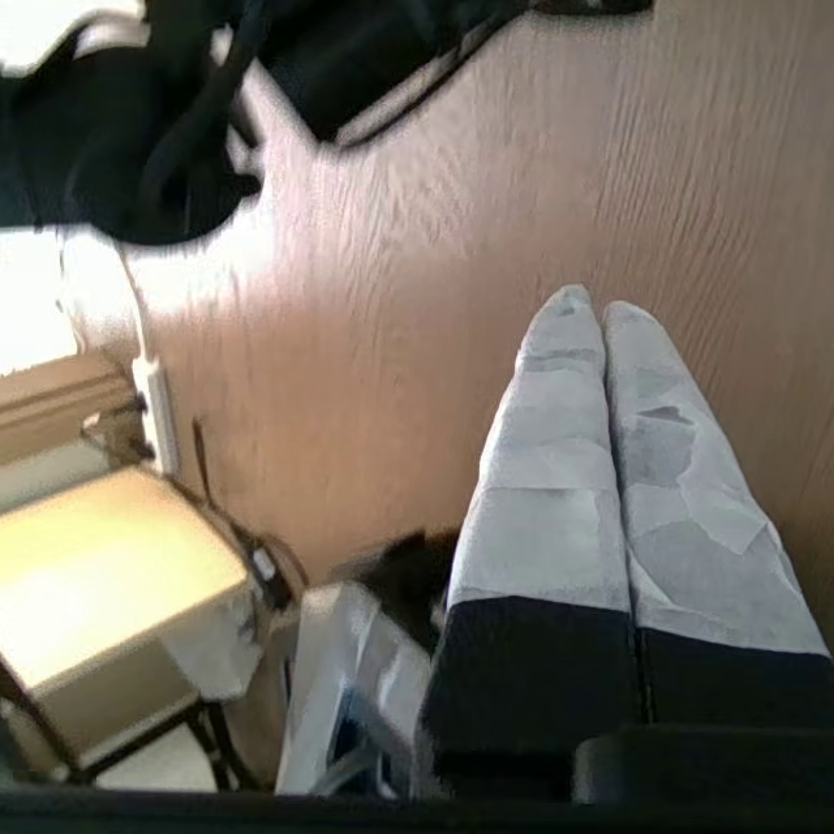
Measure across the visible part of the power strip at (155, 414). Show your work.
Physical size ≈ 20.3 cm
Edge pixels: (145, 358), (167, 475)
Size in pixels = sqrt((167 - 145)^2 + (475 - 358)^2) = 119 px
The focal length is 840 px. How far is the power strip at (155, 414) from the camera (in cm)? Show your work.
Distance = focal length * physical size / size in pixels = 840 * 20.3 / 119 = 143.3 cm
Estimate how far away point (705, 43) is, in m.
0.510
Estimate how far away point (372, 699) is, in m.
0.498
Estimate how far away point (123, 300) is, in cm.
138.3
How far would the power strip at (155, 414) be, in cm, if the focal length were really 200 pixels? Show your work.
Distance = focal length * physical size / size in pixels = 200 * 20.3 / 119 = 34.1 cm
